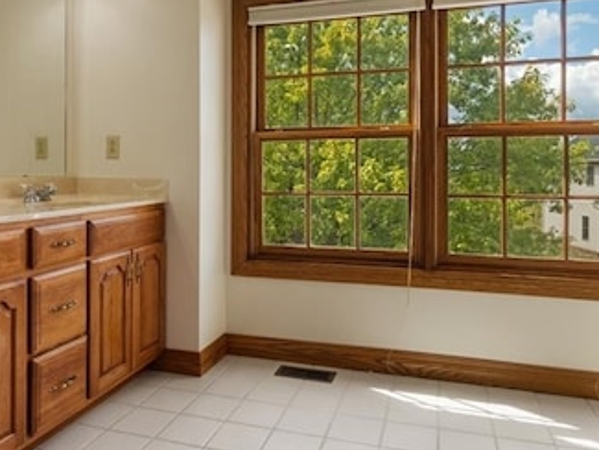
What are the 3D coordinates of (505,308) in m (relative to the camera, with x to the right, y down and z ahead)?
(0.96, 0.38, 2.54)

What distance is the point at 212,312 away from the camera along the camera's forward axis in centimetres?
276

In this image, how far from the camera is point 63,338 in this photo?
76.7 inches

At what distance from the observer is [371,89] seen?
2642mm

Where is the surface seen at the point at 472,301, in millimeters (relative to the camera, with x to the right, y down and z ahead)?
(821, 349, 2575)

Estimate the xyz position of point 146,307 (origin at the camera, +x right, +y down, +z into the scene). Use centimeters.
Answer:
(-73, 38, 248)

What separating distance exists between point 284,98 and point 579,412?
1.99 metres

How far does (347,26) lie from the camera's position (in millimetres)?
2633

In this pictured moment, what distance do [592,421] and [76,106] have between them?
9.21 feet

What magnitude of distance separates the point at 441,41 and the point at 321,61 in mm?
616

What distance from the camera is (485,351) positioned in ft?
8.48

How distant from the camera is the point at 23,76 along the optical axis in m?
2.36

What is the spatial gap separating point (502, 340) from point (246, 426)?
1260mm

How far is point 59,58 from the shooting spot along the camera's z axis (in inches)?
100

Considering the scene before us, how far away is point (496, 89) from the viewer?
2.49m

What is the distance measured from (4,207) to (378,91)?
1.82 metres

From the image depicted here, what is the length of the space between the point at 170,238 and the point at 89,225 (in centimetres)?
60

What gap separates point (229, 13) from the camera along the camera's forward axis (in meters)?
2.72
